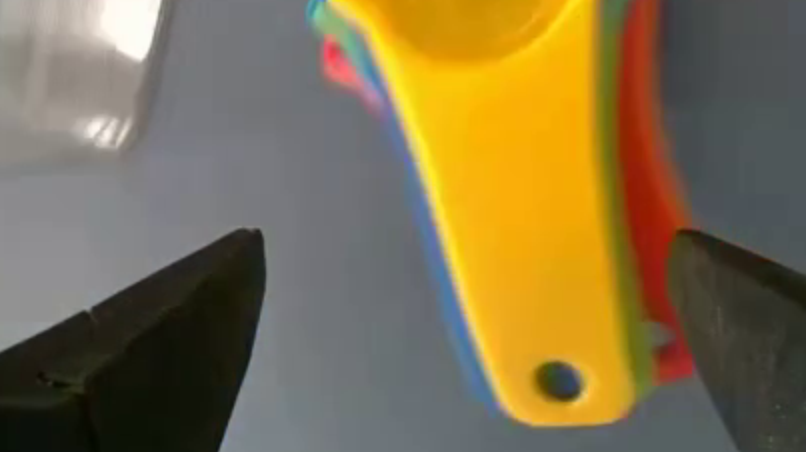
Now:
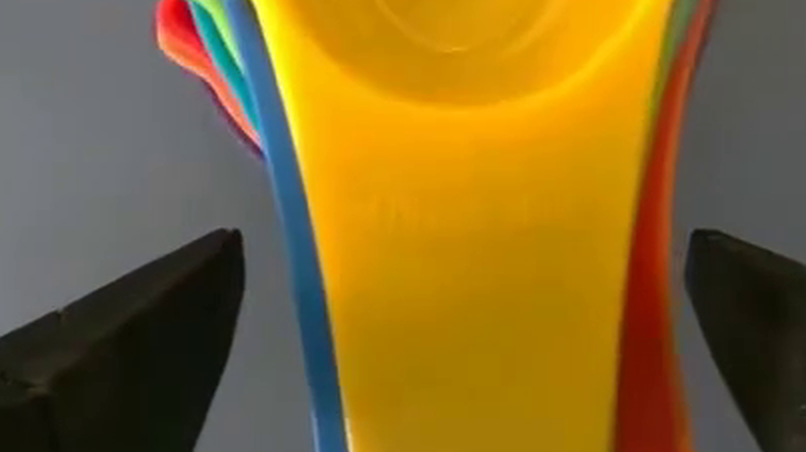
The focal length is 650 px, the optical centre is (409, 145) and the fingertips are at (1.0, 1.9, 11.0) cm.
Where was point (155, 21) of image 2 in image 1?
[322, 62]
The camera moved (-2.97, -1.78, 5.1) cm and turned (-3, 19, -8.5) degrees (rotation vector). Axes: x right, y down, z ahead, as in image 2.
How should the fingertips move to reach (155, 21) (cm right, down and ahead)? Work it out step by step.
In image 1: (322, 62)
Lens distortion: too large to triangulate
Estimated depth ≈ 15.6 cm
Right of the camera = (x - centre x) · depth / focal length = (155 - 409) · 15.6 / 650 = -6.1 cm
Down from the camera = (y - centre y) · depth / focal length = (21 - 145) · 15.6 / 650 = -3.0 cm
From the fingertips = (right, down, depth) - fingertips = (-6.1, -3.0, 15.6) - (1.0, 1.9, 11.0) = (-7.1, -4.9, 4.6) cm
If I closed now, would that point be between the fingertips? no
